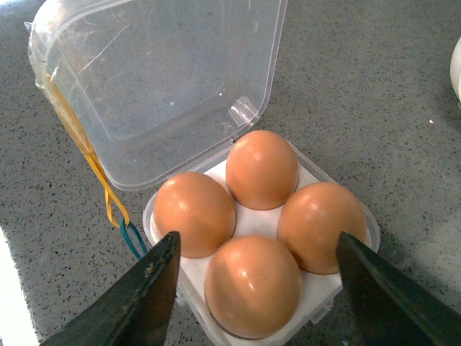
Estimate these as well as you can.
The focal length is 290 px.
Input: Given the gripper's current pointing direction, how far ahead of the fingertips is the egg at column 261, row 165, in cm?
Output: 5.7
